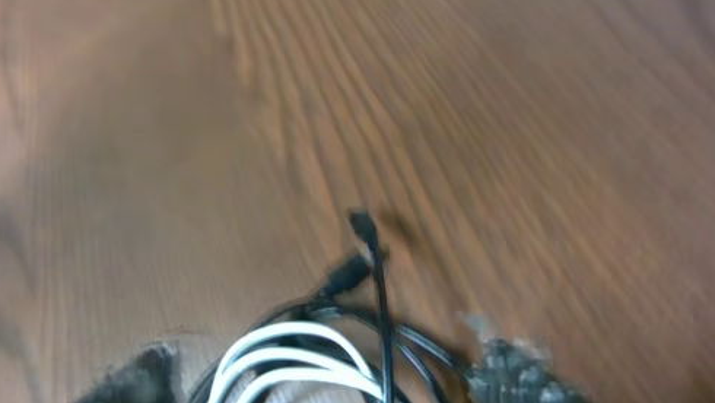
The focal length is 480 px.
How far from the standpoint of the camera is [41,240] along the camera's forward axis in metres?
0.306

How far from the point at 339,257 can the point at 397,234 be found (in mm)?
33

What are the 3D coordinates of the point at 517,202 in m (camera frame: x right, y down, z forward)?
(0.078, 0.001, 0.240)

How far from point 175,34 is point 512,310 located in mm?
322

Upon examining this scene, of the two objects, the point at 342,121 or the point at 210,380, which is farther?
the point at 342,121

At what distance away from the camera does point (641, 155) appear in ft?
0.777

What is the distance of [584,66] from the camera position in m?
0.268

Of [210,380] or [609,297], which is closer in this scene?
[609,297]

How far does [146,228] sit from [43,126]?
16.3 centimetres

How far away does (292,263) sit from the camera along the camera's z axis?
253mm

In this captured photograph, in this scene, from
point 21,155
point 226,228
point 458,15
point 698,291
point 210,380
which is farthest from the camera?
point 21,155

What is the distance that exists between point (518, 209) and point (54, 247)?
0.290 meters

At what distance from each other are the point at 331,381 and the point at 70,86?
0.332 m

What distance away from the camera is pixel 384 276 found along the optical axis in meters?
0.237

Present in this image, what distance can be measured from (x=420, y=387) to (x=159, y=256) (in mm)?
169

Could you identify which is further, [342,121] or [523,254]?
[342,121]

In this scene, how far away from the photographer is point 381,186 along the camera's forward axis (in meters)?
0.262

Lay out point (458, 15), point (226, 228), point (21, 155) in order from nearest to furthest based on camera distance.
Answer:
point (226, 228), point (458, 15), point (21, 155)

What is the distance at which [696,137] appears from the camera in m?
0.235

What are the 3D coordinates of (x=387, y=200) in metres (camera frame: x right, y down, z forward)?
(0.015, 0.000, 0.257)

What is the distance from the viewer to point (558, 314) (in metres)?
0.211

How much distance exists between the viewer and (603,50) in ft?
0.884

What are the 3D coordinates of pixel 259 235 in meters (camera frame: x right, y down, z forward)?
(-0.056, 0.020, 0.266)
